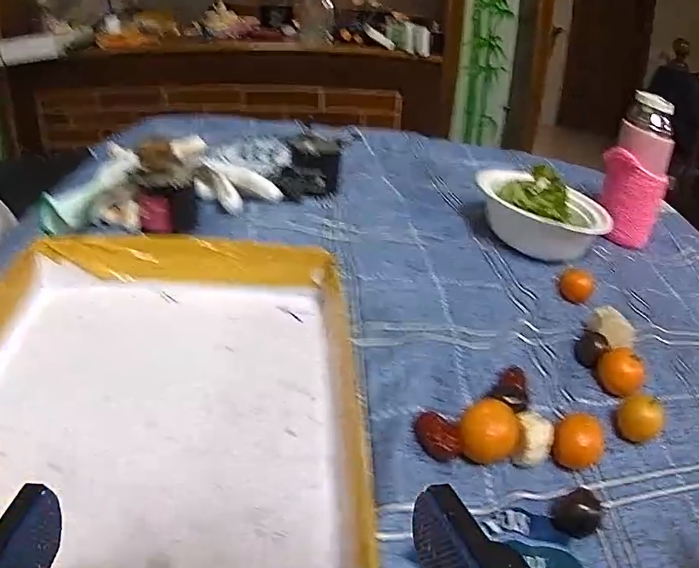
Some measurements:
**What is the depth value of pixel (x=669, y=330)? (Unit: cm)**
44

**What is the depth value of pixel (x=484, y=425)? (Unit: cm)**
27

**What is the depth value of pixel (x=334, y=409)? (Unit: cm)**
29

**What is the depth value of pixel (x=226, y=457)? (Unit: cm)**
26

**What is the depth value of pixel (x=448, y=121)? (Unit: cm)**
133

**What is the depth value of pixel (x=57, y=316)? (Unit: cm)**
33

